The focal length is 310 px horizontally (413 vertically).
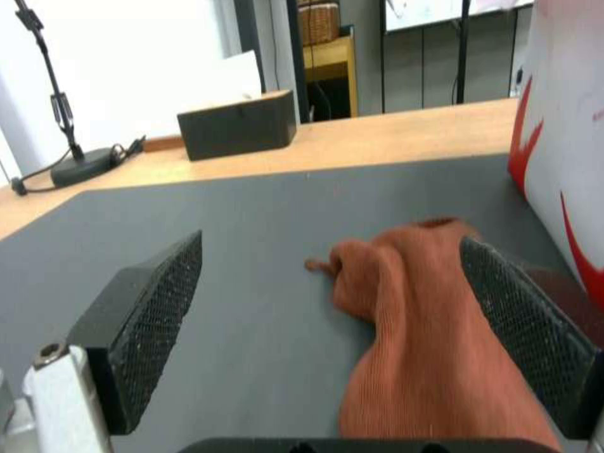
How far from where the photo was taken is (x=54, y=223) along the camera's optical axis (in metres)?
0.521

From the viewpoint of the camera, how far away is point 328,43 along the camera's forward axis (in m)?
2.014

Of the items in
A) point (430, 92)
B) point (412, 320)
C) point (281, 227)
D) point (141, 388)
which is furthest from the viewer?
point (430, 92)

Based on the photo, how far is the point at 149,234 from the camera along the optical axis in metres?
0.422

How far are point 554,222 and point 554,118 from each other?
5.8 centimetres

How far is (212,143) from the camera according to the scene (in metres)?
0.626

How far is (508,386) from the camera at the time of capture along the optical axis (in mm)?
136

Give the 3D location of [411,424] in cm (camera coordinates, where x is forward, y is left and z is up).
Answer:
(12.9, -4.7, -6.3)

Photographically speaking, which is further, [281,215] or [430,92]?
[430,92]

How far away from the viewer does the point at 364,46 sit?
2326 mm

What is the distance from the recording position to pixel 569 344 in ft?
0.231

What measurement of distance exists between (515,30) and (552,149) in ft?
7.722

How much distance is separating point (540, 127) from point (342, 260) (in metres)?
0.176

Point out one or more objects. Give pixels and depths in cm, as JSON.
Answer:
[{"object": "towel", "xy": [416, 315], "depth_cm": 15.9}]

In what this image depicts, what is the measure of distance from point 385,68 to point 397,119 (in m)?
1.932

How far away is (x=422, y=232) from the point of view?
19.8cm

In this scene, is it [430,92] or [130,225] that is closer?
[130,225]

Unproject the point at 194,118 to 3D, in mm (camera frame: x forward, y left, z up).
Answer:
(613, 213, 162)
